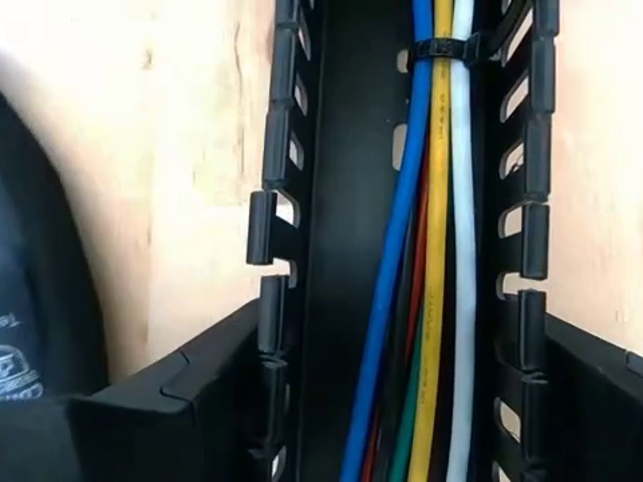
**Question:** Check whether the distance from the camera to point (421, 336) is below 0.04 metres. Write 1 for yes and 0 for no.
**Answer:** 0

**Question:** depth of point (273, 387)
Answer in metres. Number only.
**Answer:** 0.083

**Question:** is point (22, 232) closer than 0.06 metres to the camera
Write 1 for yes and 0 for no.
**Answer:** 0

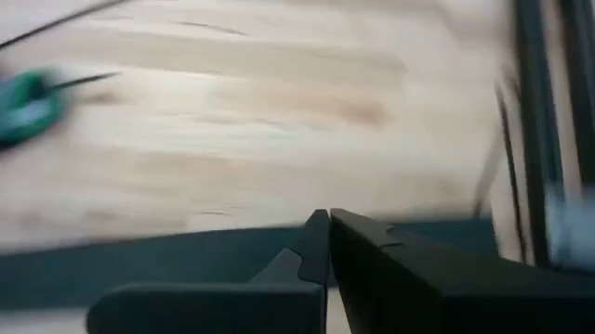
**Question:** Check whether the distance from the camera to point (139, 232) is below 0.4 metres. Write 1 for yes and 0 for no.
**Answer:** 1

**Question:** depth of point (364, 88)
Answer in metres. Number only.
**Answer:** 0.311

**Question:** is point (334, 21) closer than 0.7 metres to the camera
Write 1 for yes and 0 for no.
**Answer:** 1

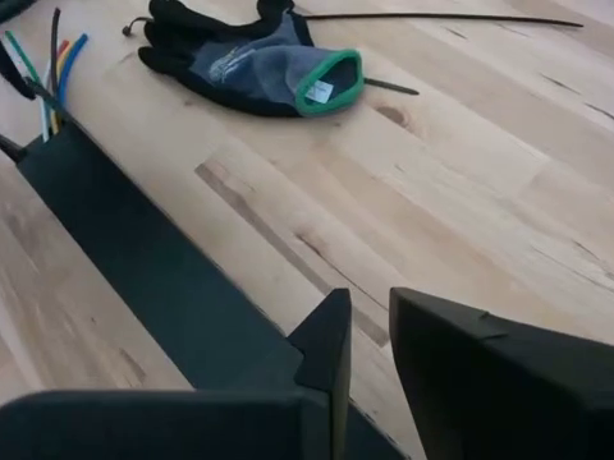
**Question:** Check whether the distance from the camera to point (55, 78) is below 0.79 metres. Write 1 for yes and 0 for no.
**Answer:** 1

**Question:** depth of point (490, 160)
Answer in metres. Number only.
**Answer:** 0.285

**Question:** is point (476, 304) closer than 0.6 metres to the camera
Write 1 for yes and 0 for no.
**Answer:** 1

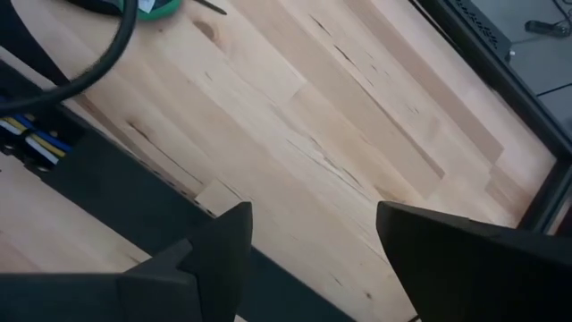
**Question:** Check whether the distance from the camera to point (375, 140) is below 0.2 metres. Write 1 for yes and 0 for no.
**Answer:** 0

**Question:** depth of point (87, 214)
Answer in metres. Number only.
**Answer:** 0.256

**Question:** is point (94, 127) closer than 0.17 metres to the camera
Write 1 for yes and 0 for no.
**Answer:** 0

